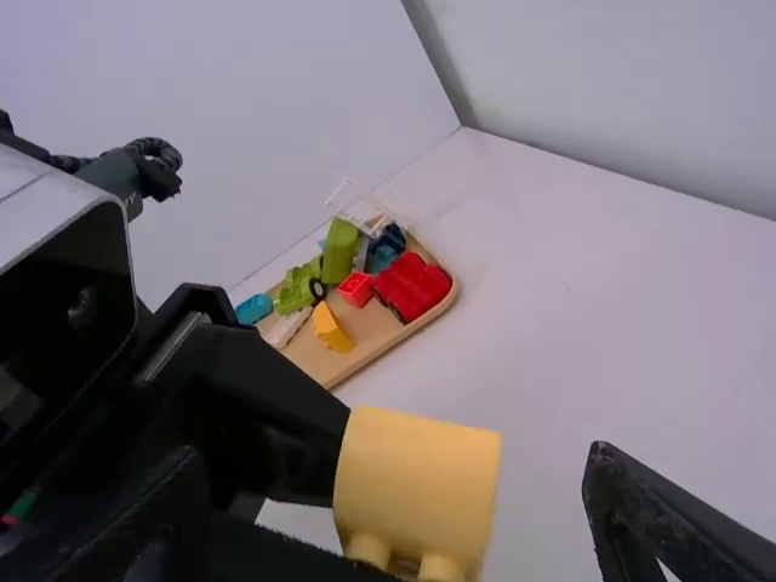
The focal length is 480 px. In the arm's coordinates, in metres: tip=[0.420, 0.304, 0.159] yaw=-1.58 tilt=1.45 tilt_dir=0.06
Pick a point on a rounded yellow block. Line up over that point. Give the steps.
Rounded yellow block: pixel (418, 479)
Spot straight below the gripper: (397, 476)
Gap right in the image ~ 0.003 m
Gap up in the image ~ -0.001 m
Image right, in the arm's axes = (cos(yaw), sin(yaw)) = (cos(-1.58), sin(-1.58)) = (-0.009, -1.000)
Image up, in the arm's axes = (-sin(yaw), cos(yaw)) = (1.000, -0.009)
Move = gap right * image right + gap up * image up = 0.003 * (-0.009, -1.000) + (-0.001) * (1.000, -0.009) = (-0.001, -0.003) m
New position = tip + move = (0.420, 0.304) + (-0.001, -0.003) = (0.419, 0.301) m
Distance to move = sqrt((-0.001)**2 + (-0.003)**2) = 0.003 m
Lined up before the move (within 0.02 m)? 0.003 < 0.02, so yes
